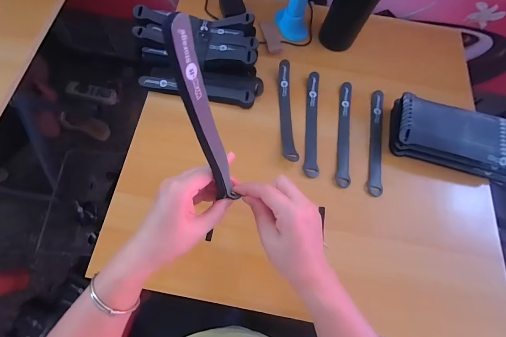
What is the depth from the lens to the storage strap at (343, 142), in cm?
46.6
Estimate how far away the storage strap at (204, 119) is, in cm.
25.3
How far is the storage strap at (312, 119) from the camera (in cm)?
47.0
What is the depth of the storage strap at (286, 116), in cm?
47.1
